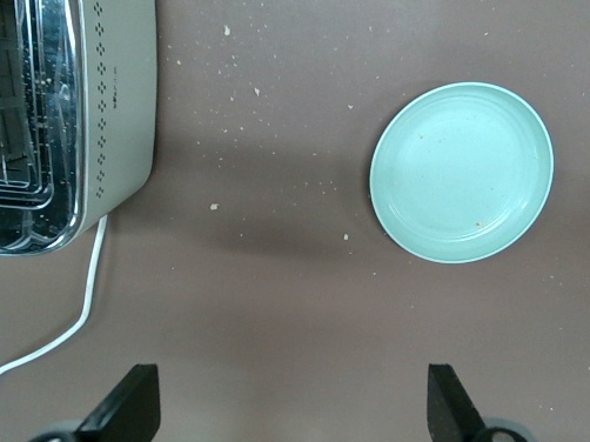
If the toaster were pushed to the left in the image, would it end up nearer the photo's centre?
No
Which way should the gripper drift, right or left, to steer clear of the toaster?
Right
